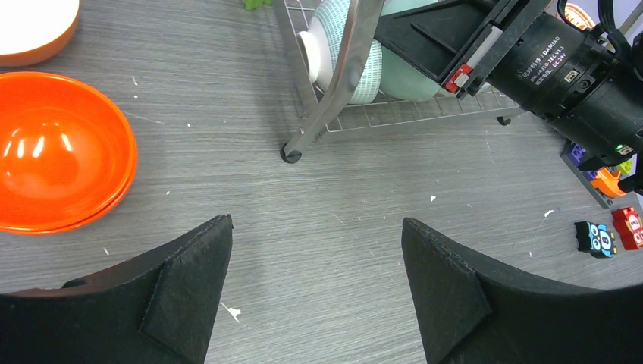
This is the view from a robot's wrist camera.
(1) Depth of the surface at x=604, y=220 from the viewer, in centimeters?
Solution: around 56.8 cm
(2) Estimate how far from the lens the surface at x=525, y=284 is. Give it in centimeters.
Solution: around 7.0 cm
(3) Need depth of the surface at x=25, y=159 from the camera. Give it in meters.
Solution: around 0.236 m
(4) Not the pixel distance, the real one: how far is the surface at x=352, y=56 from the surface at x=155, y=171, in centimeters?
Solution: around 21.0 cm
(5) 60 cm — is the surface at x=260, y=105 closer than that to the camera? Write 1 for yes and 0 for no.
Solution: 1
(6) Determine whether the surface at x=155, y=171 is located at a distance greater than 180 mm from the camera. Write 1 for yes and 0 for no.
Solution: 1
